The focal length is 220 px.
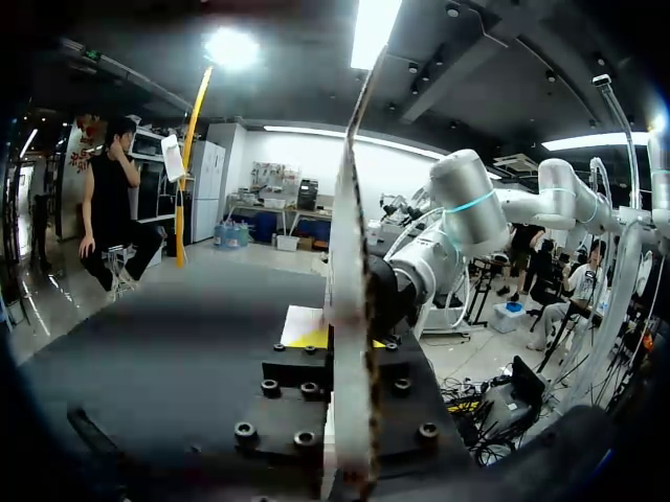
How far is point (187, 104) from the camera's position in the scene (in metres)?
2.971

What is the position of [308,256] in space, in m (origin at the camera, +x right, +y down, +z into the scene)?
(-0.497, 0.197, 3.837)

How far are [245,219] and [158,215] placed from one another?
209.1 centimetres

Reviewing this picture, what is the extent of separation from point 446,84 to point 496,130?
2.354 m

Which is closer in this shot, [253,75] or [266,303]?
[266,303]

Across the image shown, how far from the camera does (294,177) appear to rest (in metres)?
4.753

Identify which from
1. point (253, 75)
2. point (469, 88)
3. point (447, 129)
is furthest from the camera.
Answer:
point (447, 129)

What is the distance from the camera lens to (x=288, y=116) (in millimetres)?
4179

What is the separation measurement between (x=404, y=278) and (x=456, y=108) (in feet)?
15.196

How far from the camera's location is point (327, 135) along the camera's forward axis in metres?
4.633

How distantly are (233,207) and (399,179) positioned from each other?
373.7 cm

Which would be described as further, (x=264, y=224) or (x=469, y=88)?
(x=264, y=224)

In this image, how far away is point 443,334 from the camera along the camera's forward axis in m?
1.777

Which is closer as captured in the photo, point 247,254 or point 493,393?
point 493,393

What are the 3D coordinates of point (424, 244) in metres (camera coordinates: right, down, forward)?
(0.151, -0.002, 0.360)

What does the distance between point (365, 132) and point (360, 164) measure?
2.502ft

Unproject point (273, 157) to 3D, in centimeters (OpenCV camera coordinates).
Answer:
(-145.9, -204.2, 469.5)

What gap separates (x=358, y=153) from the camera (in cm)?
470.4

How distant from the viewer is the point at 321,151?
15.404 feet

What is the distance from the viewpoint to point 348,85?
3.296 meters

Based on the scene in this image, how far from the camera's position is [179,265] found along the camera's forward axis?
3.082ft

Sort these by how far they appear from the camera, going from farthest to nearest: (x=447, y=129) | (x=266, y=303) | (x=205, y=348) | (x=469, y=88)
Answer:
(x=447, y=129) > (x=469, y=88) > (x=266, y=303) > (x=205, y=348)

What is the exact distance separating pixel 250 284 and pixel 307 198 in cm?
400.4
